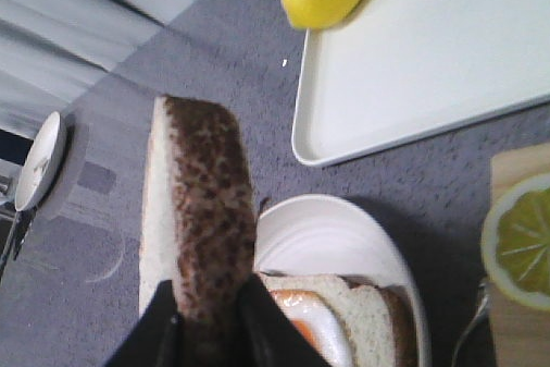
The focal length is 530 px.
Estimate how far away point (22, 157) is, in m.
1.268
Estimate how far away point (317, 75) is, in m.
0.428
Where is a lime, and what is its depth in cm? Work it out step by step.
Pixel: (517, 241)
Edges: (518, 183), (518, 302)
Size in pixels = 302 - 183 = 119 px
Physical size: about 5.2 cm
Distance from the camera = focal length * physical size / size in pixels = 530 * 5.2 / 119 = 23.2 cm
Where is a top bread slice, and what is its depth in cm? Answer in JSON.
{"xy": [375, 319], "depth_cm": 27.0}
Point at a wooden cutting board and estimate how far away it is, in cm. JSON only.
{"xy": [523, 330], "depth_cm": 21.7}
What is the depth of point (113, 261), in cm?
64.7
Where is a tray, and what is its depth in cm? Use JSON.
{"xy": [445, 47], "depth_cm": 32.9}
